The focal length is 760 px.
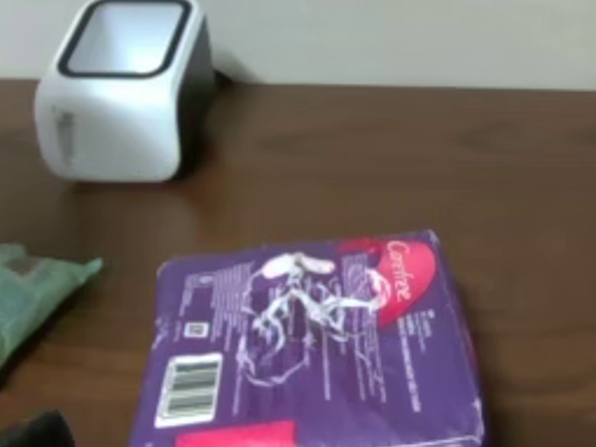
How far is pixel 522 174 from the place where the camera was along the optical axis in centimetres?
46.6

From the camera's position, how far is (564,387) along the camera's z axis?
31.4cm

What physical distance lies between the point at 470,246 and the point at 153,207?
0.193 metres

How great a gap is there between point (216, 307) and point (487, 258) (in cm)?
16.9

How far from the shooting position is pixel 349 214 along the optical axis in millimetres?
448

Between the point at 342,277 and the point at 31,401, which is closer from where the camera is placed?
the point at 342,277

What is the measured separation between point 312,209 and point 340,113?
0.132 meters

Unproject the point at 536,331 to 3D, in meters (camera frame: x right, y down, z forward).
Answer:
(0.112, 0.051, 0.344)

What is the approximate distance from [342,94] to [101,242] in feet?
0.752

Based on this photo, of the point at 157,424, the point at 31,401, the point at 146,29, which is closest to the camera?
the point at 157,424

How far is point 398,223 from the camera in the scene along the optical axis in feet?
1.427

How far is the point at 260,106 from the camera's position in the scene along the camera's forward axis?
58.9 cm

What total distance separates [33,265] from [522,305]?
0.782 feet

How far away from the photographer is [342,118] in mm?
560

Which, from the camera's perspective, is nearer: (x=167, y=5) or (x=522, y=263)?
(x=522, y=263)

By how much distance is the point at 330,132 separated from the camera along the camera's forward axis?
1.770 feet

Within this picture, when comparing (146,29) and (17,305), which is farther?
(146,29)

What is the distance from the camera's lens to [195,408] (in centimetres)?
24.7

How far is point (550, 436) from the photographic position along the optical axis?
0.293 m

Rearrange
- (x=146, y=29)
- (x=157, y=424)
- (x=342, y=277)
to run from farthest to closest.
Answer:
(x=146, y=29)
(x=342, y=277)
(x=157, y=424)

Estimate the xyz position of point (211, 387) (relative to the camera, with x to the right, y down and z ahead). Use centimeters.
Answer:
(-2.6, 5.2, 25.3)

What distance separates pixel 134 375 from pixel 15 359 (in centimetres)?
5.9

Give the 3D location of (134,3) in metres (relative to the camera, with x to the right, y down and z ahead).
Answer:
(-0.104, -0.145, 0.526)
